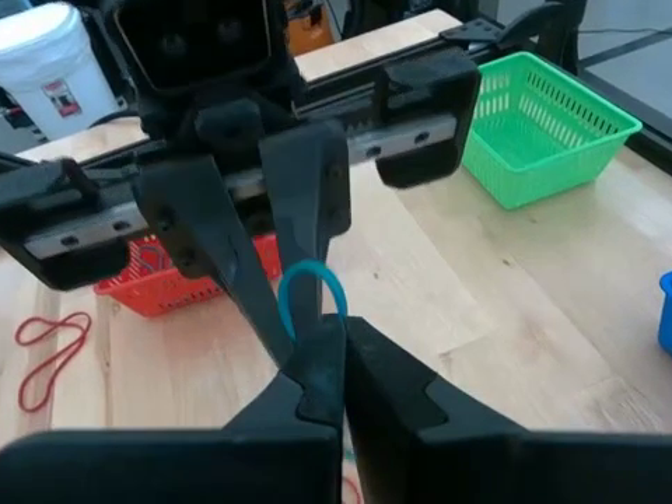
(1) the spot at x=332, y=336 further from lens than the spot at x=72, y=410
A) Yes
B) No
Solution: B
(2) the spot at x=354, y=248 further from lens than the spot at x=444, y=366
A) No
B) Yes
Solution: B
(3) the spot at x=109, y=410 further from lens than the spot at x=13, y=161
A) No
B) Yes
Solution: A
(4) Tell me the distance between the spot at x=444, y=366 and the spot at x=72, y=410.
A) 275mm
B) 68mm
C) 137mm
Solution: A
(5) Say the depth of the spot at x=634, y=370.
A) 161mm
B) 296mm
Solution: B
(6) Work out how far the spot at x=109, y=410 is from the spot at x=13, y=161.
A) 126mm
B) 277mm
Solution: B
